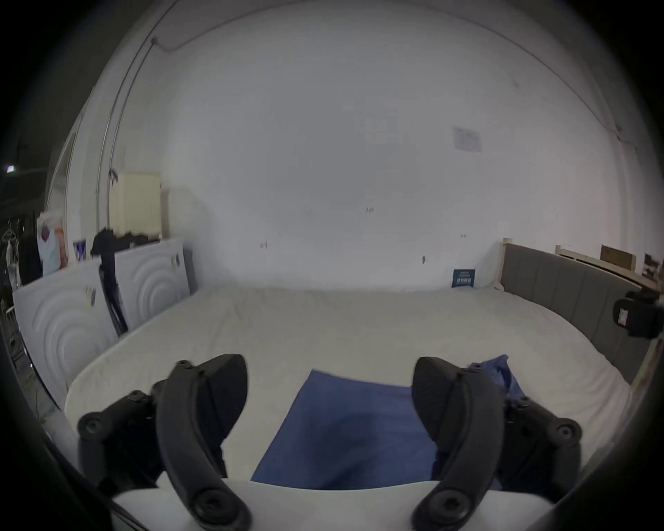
pixel (426, 173) distance to camera: 1003 millimeters
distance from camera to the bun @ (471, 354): no bun in view
